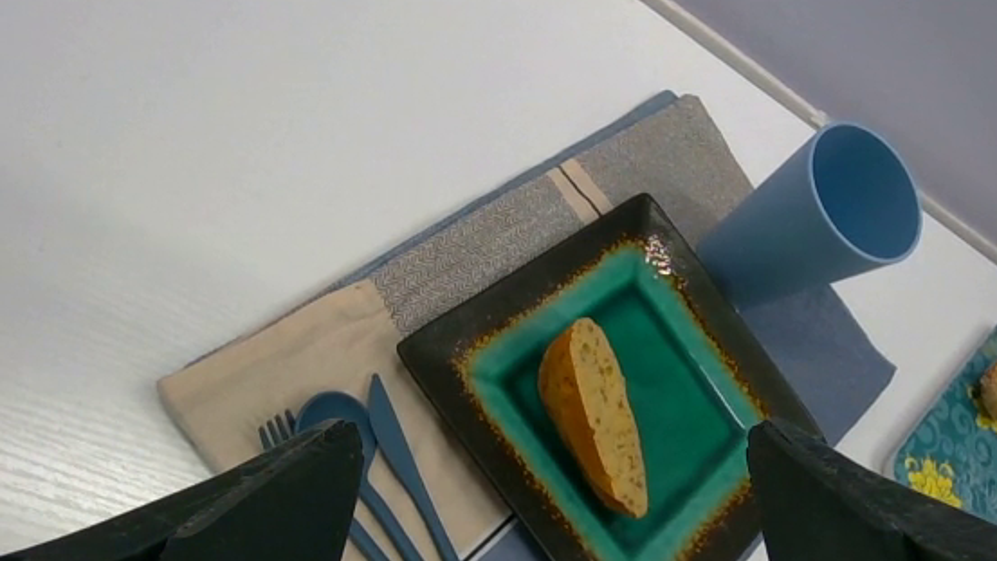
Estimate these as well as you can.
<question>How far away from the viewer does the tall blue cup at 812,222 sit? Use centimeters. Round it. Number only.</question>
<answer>38</answer>
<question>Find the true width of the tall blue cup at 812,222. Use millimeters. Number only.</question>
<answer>74</answer>
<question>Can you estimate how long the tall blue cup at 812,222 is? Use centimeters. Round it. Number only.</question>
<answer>13</answer>
